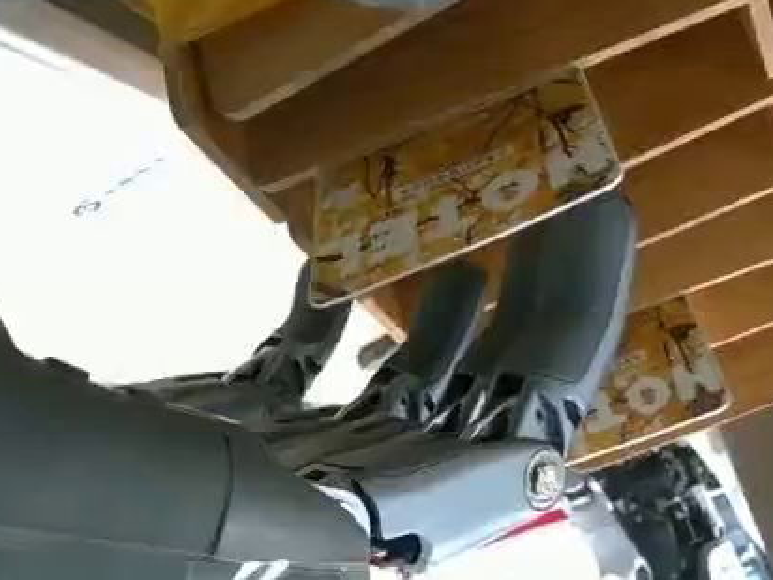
the yellow hotel card long side - 5.7 centimetres.
the yellow hotel card z-depth - 14.2 centimetres.
